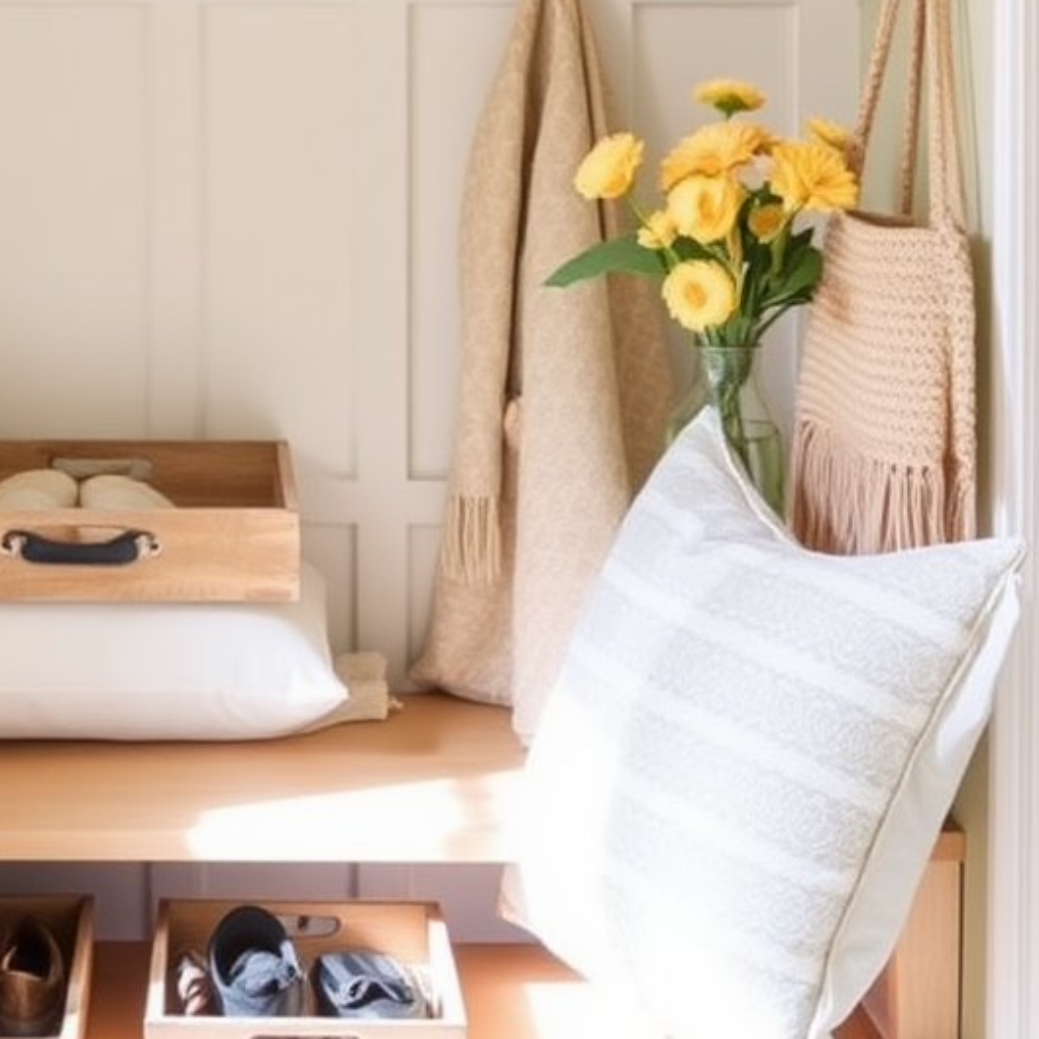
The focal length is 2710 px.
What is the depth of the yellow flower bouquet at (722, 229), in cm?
240.4
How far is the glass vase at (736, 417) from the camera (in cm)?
245.7
